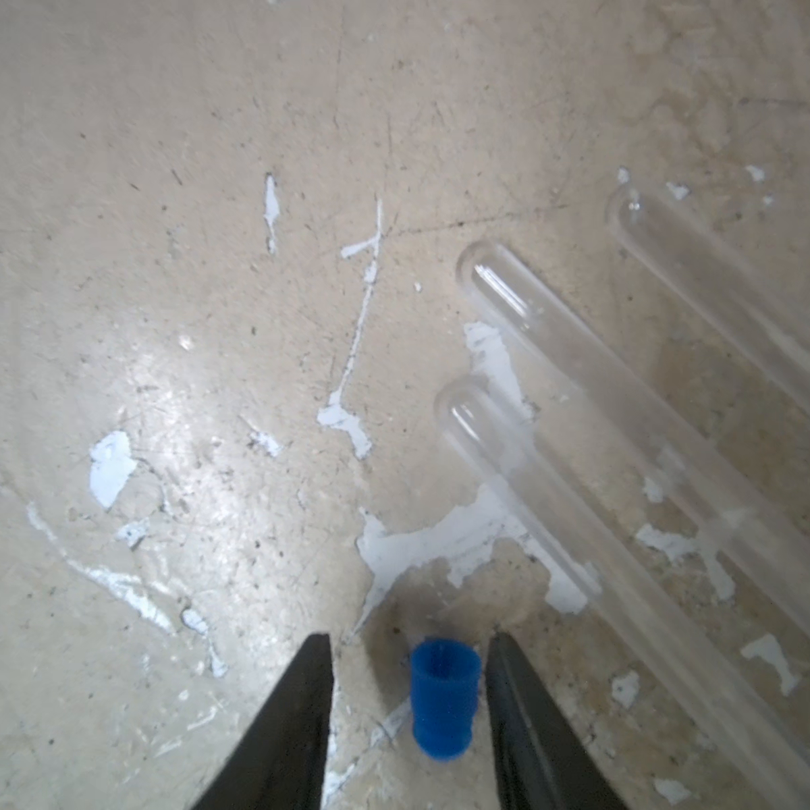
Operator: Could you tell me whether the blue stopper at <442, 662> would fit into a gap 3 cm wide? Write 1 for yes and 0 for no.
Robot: 1
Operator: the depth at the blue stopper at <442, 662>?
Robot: 10.9 cm
